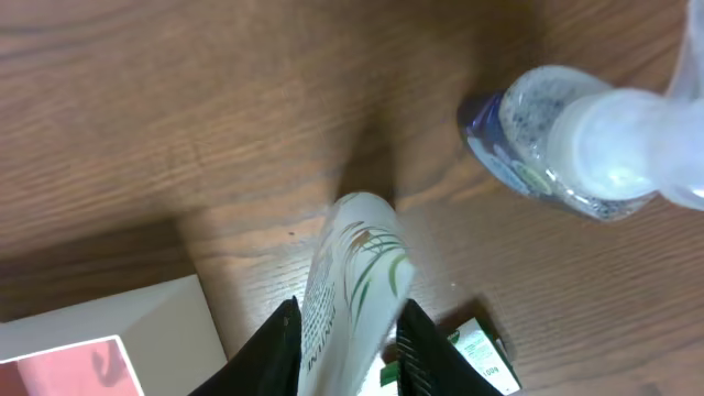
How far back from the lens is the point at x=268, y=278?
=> around 28.2 centimetres
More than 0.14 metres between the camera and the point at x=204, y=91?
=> yes
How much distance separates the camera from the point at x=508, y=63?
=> around 24.6 centimetres
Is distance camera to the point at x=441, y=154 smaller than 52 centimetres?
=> yes
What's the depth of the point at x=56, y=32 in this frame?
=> around 26.6 centimetres
